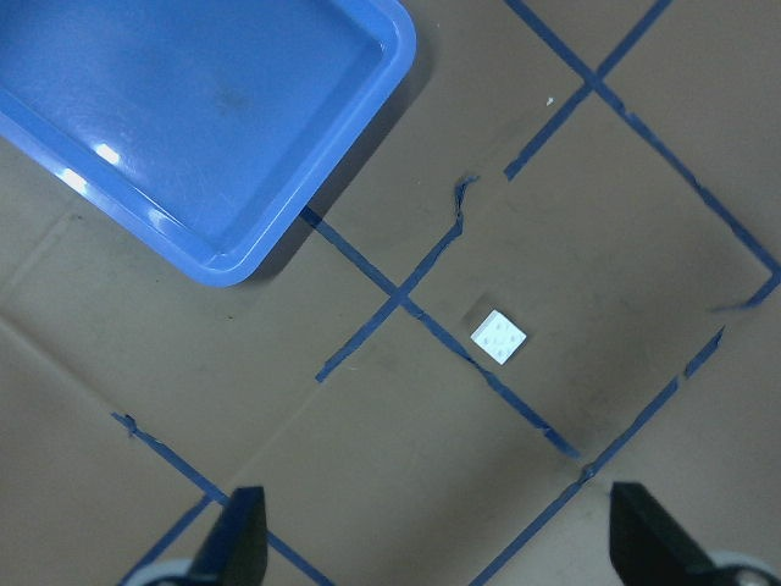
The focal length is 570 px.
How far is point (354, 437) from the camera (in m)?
0.502
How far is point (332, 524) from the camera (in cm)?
51.2
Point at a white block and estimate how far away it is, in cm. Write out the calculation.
Position in the image: (497, 335)
Edges: (482, 322), (514, 351)
Size in pixels = √((514 - 482)² + (351 - 322)²) = 43 px
Real size ≈ 3.5 cm
Distance from the camera = focal length × real size / size in pixels = 570 × 3.5 / 43 = 46.4 cm
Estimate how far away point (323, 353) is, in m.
0.491
